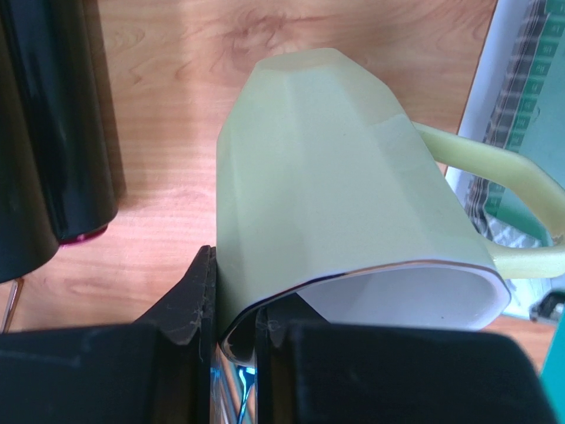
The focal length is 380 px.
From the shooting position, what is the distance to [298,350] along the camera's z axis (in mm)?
33

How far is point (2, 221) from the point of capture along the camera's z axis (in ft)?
0.573

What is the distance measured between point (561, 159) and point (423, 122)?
0.218ft

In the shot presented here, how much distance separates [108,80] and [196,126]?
0.070 metres

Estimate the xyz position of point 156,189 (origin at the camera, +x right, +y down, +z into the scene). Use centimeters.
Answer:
(-9.2, -1.7, 26.9)

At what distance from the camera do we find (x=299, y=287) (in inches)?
3.40

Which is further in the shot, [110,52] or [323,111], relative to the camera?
[110,52]

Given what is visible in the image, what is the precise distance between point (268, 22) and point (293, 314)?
0.184 meters

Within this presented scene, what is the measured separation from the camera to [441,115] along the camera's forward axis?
0.215m

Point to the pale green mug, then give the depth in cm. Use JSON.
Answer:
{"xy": [329, 176], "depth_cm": 10.3}

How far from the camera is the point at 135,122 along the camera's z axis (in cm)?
25.4

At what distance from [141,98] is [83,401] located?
0.249m

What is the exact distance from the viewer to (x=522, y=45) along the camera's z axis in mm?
181

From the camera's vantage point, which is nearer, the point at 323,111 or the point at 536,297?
the point at 323,111

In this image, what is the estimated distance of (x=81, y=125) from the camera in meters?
0.220

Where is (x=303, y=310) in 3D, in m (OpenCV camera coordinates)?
(0.004, 0.022, 0.086)

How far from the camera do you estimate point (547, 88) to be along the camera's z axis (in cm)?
18.4

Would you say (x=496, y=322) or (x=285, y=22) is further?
(x=496, y=322)
